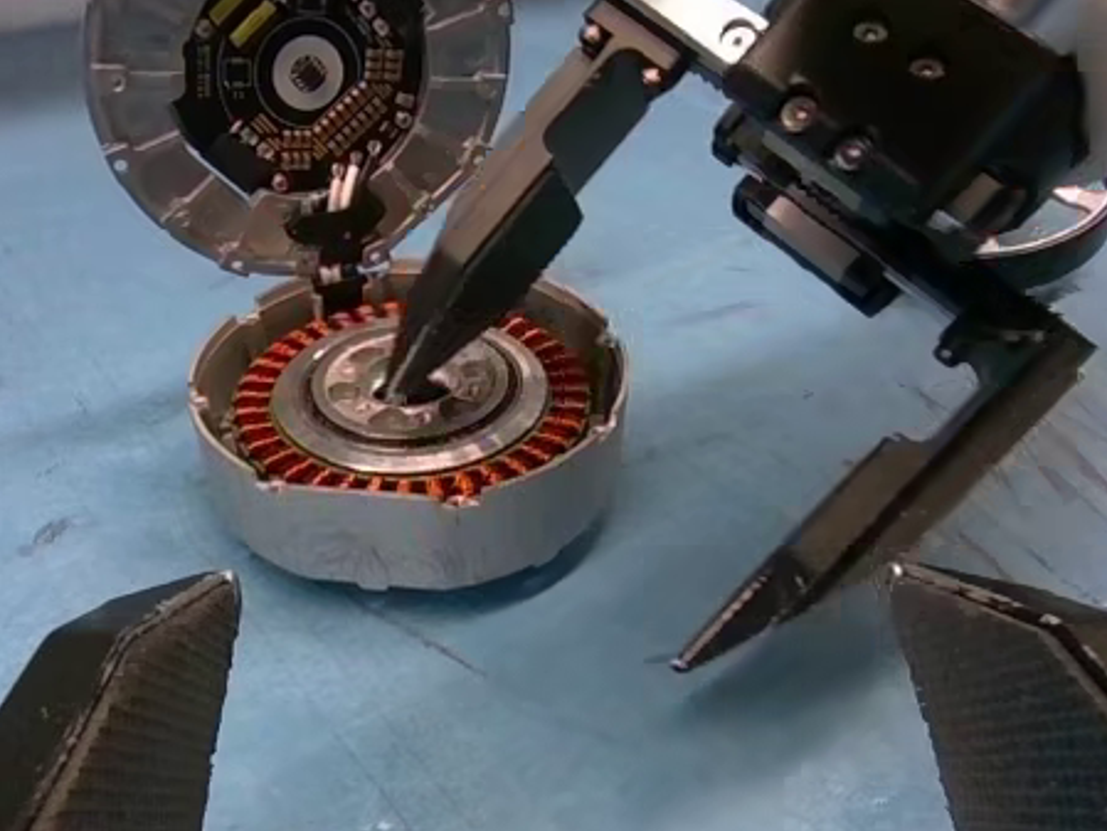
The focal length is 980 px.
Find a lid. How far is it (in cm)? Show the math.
Pixel: (269, 50)
Opposite edges: (87, 93), (504, 93)
Apparent size = 504 - 87 = 417 px
True size ~ 8.2 cm
Distance = focal length * true size / apparent size = 980 * 8.2 / 417 = 19.3 cm
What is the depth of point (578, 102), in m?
0.165
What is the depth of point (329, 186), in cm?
20.6
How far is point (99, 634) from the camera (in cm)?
7.9
